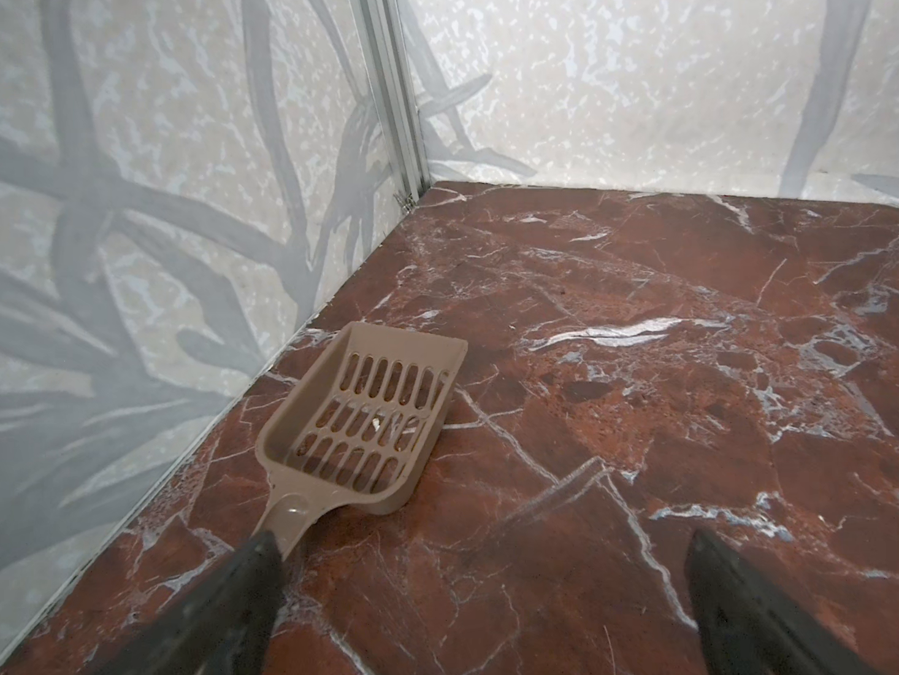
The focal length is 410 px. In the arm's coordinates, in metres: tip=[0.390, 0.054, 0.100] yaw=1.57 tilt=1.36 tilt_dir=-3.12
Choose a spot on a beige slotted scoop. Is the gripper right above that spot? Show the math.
Beige slotted scoop: at (344, 443)
Spot straight below the gripper: (509, 672)
Gap right in the picture ≈ -0.085 m
Gap up in the picture ≈ 0.097 m
Picture right, in the arm's axes = (cos(yaw), sin(yaw)) = (cos(1.57), sin(1.57)) = (0.001, 1.000)
Picture up, in the arm's axes = (-sin(yaw), cos(yaw)) = (-1.000, 0.001)
Move = gap right · picture right + gap up · picture up = -0.085 · (0.001, 1.000) + 0.097 · (-1.000, 0.001) = (-0.097, -0.085) m
New position = tip + move = (0.390, 0.054) + (-0.097, -0.085) = (0.293, -0.031) m
Distance to move = √((-0.097)² + (-0.085)²) = 0.129 m
Lined up (within 0.02 m)? 0.129 ≥ 0.02, so no
